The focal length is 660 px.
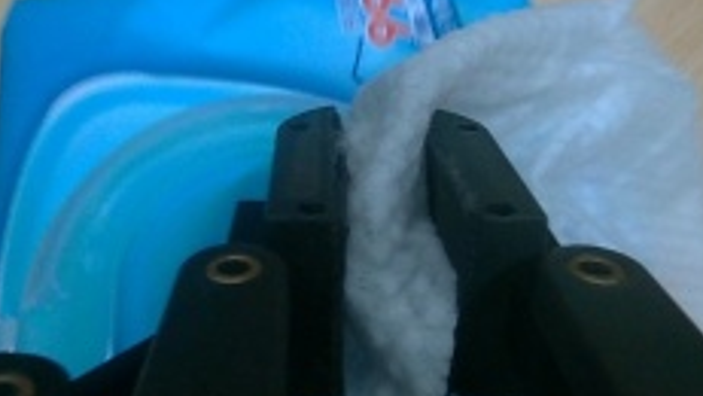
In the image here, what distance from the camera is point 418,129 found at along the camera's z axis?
10.0 cm

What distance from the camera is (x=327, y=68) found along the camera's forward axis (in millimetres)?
130

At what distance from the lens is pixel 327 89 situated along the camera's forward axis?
129mm

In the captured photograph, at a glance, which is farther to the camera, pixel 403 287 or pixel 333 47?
pixel 333 47

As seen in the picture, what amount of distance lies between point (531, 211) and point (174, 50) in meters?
0.08

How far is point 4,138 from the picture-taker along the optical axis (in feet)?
0.42

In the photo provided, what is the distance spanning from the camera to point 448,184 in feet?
0.28

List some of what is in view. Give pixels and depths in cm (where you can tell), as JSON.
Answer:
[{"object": "blue pack", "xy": [174, 53], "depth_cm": 13.0}, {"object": "white wipe", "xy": [546, 135]}]

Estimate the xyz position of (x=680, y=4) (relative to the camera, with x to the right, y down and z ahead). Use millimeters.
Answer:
(99, -58, 199)

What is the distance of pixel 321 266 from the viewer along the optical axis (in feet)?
0.26

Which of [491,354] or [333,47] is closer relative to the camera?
[491,354]

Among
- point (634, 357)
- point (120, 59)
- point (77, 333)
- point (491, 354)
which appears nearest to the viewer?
point (634, 357)

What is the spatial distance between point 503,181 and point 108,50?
88 mm

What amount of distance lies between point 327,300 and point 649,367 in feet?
0.12

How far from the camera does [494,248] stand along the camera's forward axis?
3.03 inches

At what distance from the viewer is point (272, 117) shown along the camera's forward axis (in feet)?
0.40

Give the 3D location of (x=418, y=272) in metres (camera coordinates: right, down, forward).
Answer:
(0.009, 0.010, 0.090)
